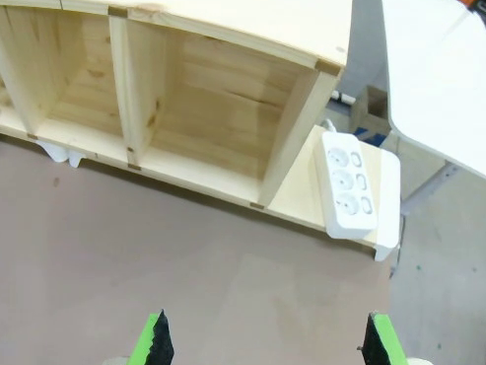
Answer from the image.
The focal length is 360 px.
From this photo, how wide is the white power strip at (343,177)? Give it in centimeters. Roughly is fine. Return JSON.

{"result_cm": 8}

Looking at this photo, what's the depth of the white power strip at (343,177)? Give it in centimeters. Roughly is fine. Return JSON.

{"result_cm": 54}

